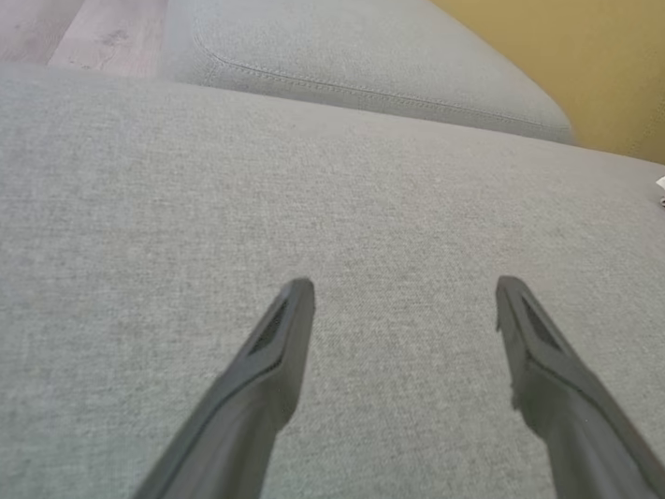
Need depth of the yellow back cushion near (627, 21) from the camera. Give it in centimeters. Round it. approximately 62 centimeters
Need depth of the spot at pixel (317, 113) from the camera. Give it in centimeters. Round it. approximately 32 centimeters
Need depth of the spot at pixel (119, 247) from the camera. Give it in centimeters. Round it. approximately 17 centimeters
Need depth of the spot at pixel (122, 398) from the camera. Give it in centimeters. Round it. approximately 13 centimeters
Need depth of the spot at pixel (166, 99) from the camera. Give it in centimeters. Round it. approximately 28 centimeters
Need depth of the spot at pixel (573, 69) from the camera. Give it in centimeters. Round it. approximately 71 centimeters
